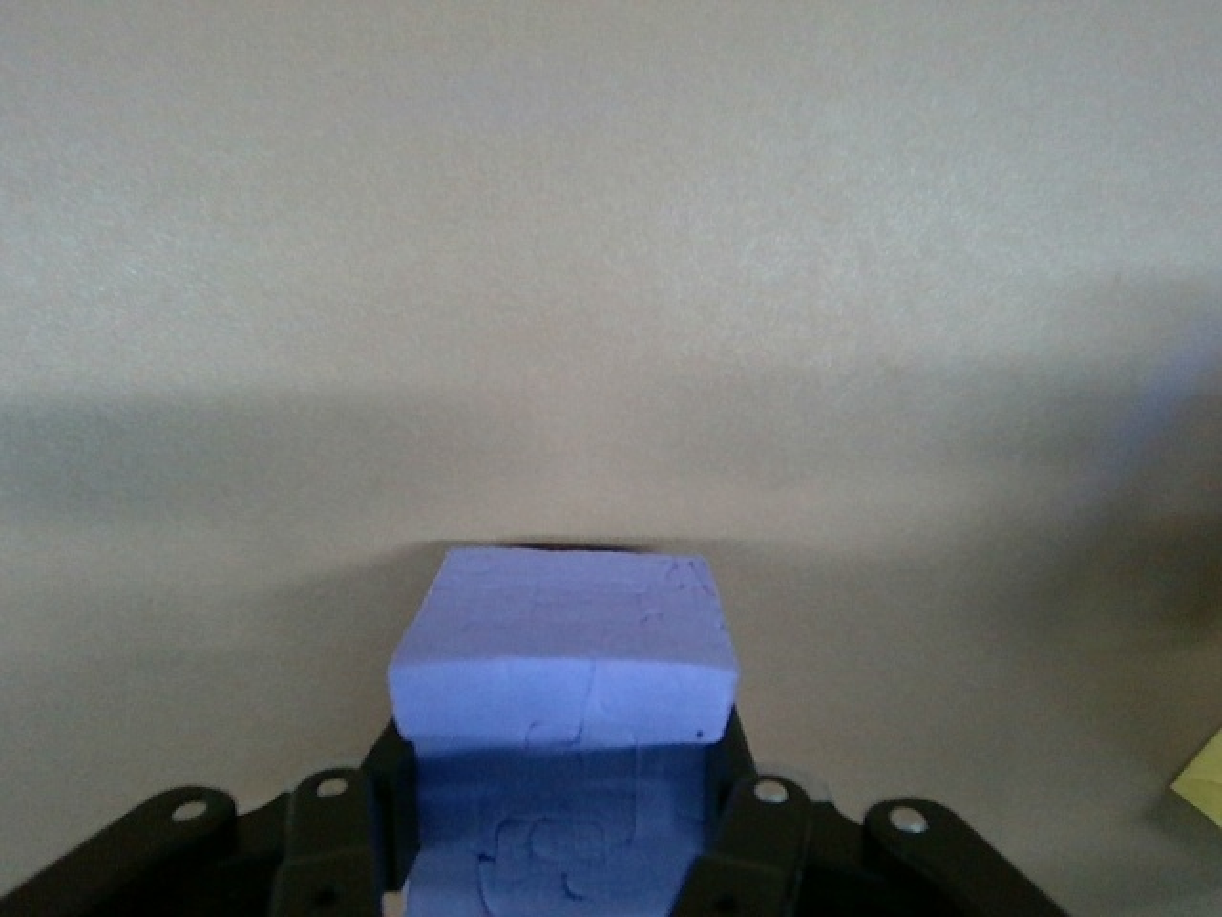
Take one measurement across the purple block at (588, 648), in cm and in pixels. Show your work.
Physical span ≈ 6.0 cm
Edge pixels: (398, 648), (732, 648)
Span in the image = 732 - 398 = 334 px
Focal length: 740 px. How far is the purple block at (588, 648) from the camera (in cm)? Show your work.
Distance = focal length * physical span / span in the image = 740 * 6.0 / 334 = 13.3 cm
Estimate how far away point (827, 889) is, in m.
0.104
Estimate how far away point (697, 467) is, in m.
0.203
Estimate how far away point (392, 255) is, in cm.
18.6
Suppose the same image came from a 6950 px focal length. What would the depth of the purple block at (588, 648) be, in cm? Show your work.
Distance = focal length * physical span / span in the image = 6950 * 6.0 / 334 = 124.9 cm
